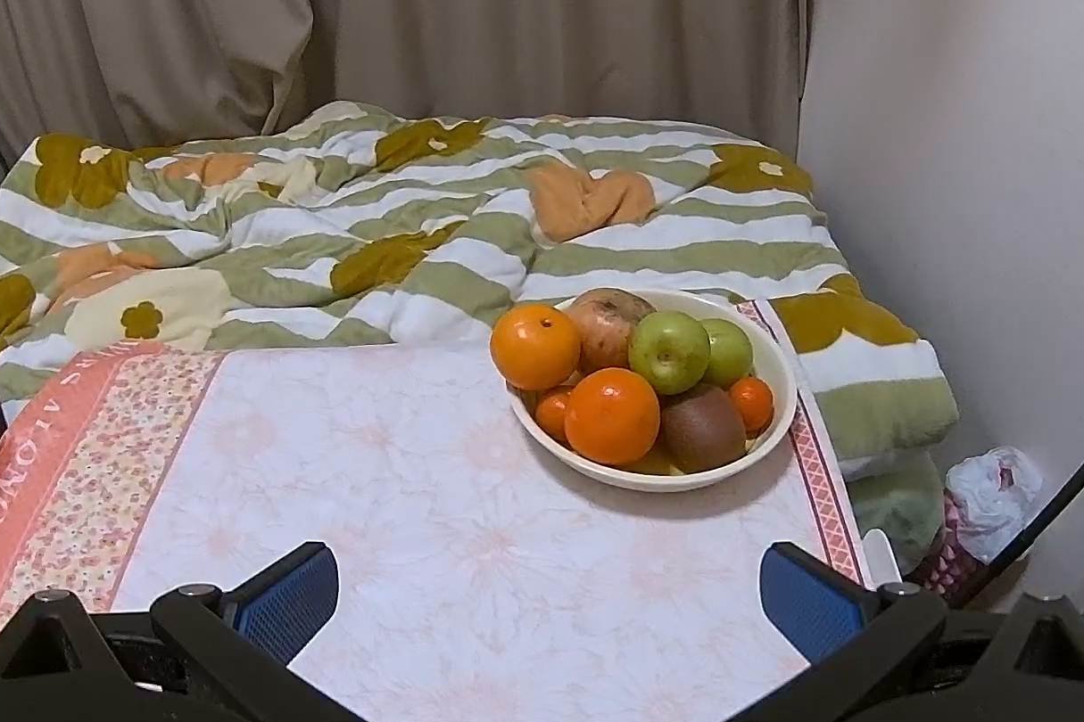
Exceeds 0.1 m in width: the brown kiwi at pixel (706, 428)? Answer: No.
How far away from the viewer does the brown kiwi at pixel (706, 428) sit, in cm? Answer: The brown kiwi at pixel (706, 428) sits about 40.4 cm away.
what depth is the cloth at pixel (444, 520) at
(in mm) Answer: 409 mm from the camera.
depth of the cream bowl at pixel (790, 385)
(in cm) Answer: 44.0 cm, roughly.
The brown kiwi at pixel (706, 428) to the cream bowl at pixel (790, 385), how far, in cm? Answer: 8.3 cm or so.
